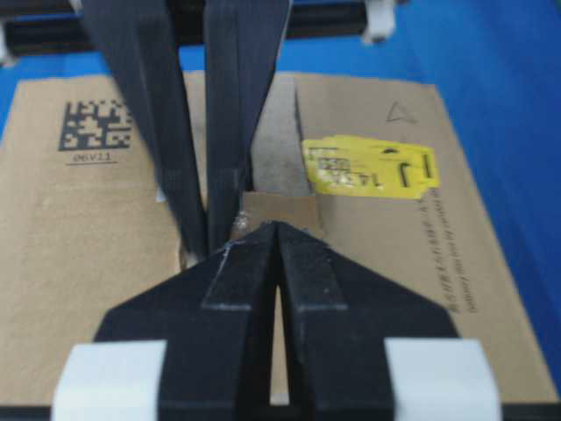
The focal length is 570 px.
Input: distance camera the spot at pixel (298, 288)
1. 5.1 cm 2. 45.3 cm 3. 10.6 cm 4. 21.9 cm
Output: 3
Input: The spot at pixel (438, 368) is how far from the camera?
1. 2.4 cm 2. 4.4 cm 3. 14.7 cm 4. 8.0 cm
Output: 4
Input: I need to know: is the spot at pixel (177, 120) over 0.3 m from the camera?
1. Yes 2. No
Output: 2
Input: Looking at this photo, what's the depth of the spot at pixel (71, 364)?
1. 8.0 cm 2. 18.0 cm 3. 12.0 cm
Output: 1
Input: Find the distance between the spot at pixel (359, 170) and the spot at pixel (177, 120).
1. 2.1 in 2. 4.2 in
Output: 2
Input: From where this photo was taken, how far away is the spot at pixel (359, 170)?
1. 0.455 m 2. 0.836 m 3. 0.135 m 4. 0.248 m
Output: 4
